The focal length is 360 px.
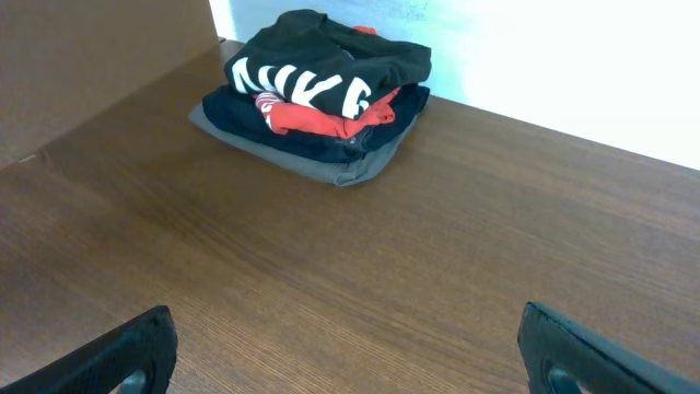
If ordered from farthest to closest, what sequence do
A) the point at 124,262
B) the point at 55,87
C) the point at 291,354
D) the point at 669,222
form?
the point at 55,87
the point at 669,222
the point at 124,262
the point at 291,354

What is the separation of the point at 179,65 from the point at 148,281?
1.534 feet

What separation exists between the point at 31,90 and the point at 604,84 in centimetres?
77.7

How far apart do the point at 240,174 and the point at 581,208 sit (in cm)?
43.7

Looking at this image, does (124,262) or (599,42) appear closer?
(124,262)

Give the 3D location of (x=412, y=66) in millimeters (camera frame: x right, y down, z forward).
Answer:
(81, -173, 465)

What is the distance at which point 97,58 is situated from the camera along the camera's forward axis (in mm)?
533

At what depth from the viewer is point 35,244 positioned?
390mm

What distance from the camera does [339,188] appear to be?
1.495 ft

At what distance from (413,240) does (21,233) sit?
17.60 inches

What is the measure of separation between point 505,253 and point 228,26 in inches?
26.74

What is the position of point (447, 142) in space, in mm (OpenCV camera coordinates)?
(142, -81, 522)

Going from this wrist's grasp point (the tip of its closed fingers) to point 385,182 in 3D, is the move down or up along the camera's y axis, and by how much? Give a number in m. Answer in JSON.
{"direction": "up", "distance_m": 0.055}

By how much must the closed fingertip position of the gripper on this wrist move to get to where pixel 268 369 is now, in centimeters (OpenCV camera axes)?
(-7.1, 11.5, 21.2)

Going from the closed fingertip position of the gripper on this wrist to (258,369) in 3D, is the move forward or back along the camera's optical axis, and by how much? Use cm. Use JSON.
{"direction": "forward", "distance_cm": 21.2}

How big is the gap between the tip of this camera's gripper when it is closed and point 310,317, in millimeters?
260

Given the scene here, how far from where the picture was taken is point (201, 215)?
1.387 feet

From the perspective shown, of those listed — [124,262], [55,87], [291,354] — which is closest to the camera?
[291,354]

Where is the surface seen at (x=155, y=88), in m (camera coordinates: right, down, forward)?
(-0.340, -0.191, 0.613)

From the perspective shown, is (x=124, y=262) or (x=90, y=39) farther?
(x=90, y=39)

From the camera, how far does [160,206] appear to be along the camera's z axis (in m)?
0.431

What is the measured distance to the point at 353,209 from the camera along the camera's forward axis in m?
0.433

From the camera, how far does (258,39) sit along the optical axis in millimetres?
509

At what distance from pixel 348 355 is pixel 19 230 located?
403mm

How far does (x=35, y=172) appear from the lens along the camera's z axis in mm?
468

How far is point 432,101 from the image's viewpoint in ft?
1.953

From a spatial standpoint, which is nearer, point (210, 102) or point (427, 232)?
point (427, 232)
